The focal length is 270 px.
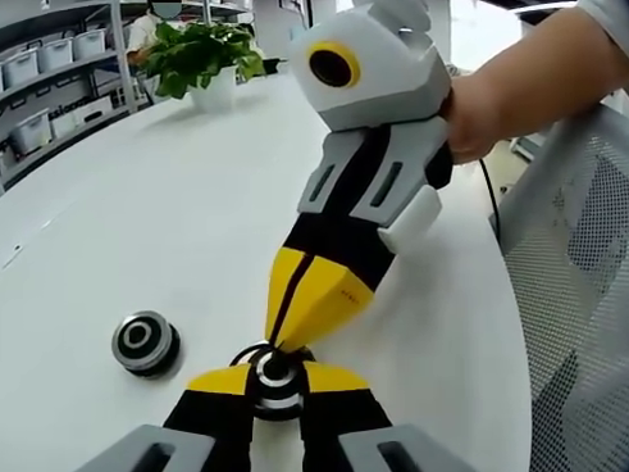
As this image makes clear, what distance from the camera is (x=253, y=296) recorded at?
0.181 metres

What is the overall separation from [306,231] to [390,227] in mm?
47

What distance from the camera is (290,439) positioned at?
10.8cm

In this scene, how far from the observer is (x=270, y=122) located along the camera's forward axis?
1.728ft

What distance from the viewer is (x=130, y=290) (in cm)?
17.9

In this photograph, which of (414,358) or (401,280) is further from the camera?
(401,280)

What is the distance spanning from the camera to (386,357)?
0.146 metres

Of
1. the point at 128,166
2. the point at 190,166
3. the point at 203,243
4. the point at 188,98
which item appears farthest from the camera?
the point at 188,98

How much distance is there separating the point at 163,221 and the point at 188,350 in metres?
0.162

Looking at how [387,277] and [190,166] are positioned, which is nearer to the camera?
[387,277]

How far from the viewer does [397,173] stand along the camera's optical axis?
4.69 inches

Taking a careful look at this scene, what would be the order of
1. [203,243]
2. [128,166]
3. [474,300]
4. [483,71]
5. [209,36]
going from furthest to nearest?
1. [209,36]
2. [128,166]
3. [203,243]
4. [474,300]
5. [483,71]

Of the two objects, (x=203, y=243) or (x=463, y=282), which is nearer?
(x=463, y=282)

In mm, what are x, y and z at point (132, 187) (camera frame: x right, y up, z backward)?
(-258, 71, -321)

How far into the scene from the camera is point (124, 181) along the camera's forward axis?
1.125 feet

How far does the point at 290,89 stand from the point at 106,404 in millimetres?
1066

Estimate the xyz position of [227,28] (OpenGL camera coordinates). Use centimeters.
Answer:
(-22.6, 58.5, -56.8)

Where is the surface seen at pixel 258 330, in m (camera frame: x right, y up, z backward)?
(-0.035, -0.059, -0.160)

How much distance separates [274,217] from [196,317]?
0.405 ft

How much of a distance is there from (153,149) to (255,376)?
50.8 cm

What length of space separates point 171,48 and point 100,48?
1.802 metres

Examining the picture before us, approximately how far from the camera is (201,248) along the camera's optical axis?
22.0 cm

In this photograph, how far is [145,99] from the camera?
205.3cm
